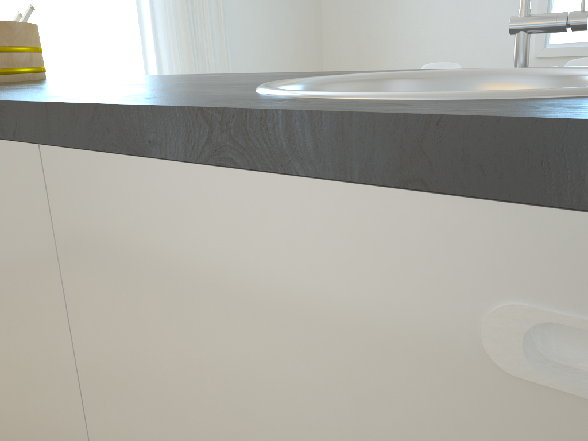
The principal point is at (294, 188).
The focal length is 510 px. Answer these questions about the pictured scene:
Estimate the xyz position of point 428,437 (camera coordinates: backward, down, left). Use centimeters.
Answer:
(-30, 15, -8)

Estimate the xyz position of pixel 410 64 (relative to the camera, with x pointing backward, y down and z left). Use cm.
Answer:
(-437, -107, -100)

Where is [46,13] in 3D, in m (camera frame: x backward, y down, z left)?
(-2.78, -0.96, 1.35)

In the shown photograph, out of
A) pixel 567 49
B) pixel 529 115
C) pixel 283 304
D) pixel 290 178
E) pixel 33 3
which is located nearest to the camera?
pixel 529 115

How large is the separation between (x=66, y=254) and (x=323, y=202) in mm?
320

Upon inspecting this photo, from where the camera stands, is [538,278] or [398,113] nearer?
[538,278]

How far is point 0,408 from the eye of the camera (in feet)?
2.35

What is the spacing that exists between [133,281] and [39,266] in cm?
17

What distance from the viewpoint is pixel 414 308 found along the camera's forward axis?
11.2 inches

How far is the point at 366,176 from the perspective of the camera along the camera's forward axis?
284 millimetres

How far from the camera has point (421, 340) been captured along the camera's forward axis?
0.94ft

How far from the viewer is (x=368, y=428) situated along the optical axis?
33 cm

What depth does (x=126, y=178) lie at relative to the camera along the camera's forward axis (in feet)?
1.37

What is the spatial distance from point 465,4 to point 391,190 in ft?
13.8

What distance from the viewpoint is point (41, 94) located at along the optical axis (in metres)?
0.59

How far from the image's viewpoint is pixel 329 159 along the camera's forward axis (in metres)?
0.30

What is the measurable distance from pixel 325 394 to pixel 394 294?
99mm

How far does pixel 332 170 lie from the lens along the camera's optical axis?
30 centimetres

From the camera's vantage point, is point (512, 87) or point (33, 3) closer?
point (512, 87)

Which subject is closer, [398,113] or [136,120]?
[398,113]

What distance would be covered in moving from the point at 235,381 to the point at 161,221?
137mm

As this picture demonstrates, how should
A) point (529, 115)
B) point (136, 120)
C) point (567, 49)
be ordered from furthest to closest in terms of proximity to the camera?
point (567, 49) > point (136, 120) > point (529, 115)

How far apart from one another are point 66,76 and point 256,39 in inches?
64.0
